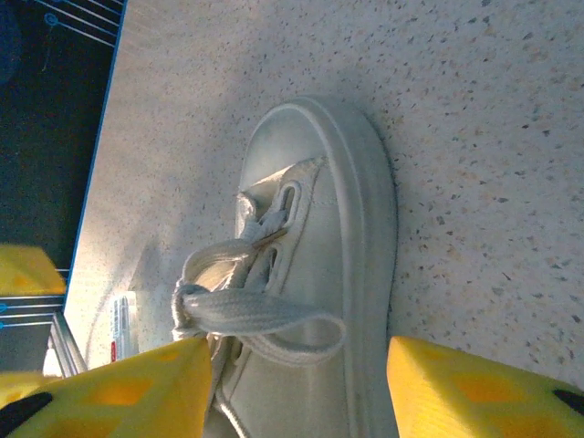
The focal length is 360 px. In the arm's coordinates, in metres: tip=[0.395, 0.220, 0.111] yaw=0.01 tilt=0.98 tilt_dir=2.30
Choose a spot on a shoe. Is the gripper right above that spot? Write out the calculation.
Shoe: at (286, 298)
Where the gripper would land: (452, 331)
Error right in the image: about -0.049 m
Error up in the image: about 0.015 m
Image right, in the arm's axes = (cos(yaw), sin(yaw)) = (cos(0.01), sin(0.01)) = (1.000, 0.010)
Image up, in the arm's axes = (-sin(yaw), cos(yaw)) = (-0.010, 1.000)
Move = error right * image right + error up * image up = -0.049 * (1.000, 0.010) + 0.015 * (-0.010, 1.000) = (-0.049, 0.015) m
Goal = tip + move = (0.395, 0.220) + (-0.049, 0.015) = (0.346, 0.235) m
Distance to move = sqrt((-0.049)^2 + 0.015^2) = 0.051 m
Lined up (within 0.02 m)? 0.051 >= 0.02, so no
